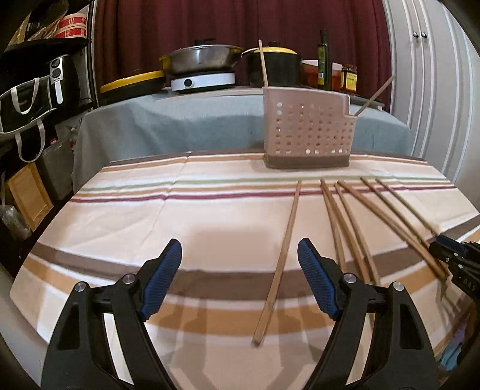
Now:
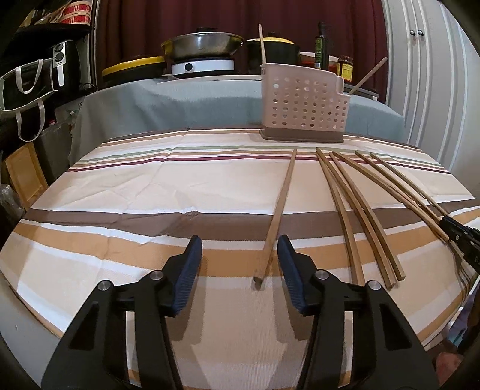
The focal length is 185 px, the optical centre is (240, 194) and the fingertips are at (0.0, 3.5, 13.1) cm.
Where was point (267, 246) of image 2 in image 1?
[267, 307]
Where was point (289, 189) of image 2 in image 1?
[291, 237]
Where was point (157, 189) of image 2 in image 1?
[159, 237]
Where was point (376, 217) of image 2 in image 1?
[375, 265]
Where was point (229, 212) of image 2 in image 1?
[232, 270]
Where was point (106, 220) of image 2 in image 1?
[114, 271]
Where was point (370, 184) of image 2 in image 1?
[374, 222]
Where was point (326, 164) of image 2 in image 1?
[329, 201]
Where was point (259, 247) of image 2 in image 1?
[259, 308]
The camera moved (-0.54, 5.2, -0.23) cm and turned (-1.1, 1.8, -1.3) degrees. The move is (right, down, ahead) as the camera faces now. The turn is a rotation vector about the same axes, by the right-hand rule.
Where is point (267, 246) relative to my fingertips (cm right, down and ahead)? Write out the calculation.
Match in image 1: (267, 307)
Lens distortion: too large to triangulate
Depth by eye: about 14.0 cm
Right of the camera: about 2.2 cm
Down from the camera: about 4.1 cm
From the fingertips = (right, down, depth) - fingertips = (2.2, 4.1, 14.0) - (0.0, 3.5, 13.1) = (2.2, 0.6, 0.9) cm
Would closing now pinch that exact spot? maybe
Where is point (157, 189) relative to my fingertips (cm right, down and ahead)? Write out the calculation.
Match in image 1: (159, 237)
Lens distortion: too large to triangulate
Depth by eye: about 20.6 cm
Right of the camera: about -9.9 cm
Down from the camera: about -0.5 cm
From the fingertips = (right, down, depth) - fingertips = (-9.9, -0.5, 20.6) - (0.0, 3.5, 13.1) = (-9.9, -4.0, 7.5) cm
Would closing now pinch that exact spot? no
